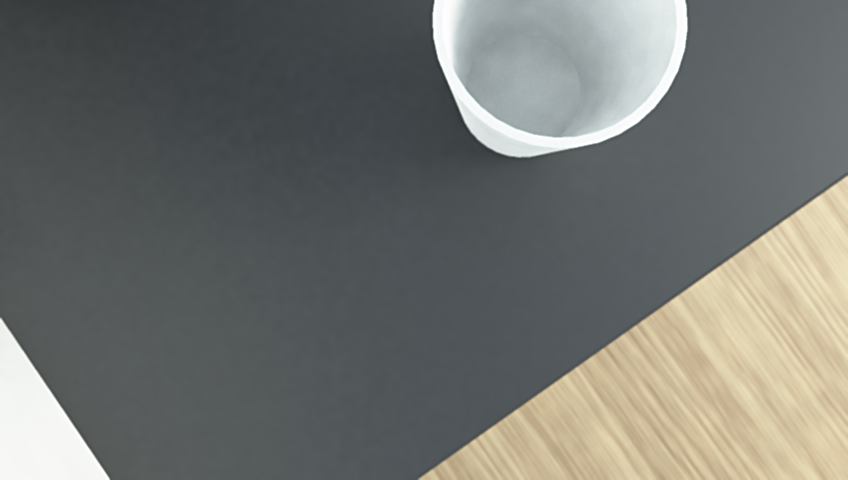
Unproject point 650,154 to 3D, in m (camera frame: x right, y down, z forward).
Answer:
(0.100, -0.038, 0.374)

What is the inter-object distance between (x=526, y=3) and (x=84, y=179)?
0.673 ft

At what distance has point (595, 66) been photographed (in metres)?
0.349

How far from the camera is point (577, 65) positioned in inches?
14.48

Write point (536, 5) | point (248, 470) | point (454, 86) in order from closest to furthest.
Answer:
point (454, 86) < point (536, 5) < point (248, 470)

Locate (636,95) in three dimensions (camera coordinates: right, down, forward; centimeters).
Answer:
(7.2, -4.9, 28.8)

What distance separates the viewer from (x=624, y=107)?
0.292 metres

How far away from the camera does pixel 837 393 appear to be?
104.1 centimetres

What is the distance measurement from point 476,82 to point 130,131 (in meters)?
0.154

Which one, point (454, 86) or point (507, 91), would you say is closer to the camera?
point (454, 86)

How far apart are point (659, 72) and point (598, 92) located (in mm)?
69

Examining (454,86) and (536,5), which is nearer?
(454,86)

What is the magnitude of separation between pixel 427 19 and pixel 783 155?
0.551 feet

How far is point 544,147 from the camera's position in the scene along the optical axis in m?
0.275

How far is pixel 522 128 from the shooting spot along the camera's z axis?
1.215 ft

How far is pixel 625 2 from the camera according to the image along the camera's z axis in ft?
0.994

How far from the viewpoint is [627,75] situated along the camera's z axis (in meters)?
0.311

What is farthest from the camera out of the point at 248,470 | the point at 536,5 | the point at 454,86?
the point at 248,470

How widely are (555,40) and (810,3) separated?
4.57 inches

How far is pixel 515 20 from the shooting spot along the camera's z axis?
1.169ft

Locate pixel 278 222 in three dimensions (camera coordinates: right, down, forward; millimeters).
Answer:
(-64, -8, 373)

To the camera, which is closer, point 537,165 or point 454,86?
point 454,86

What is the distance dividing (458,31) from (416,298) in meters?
0.119
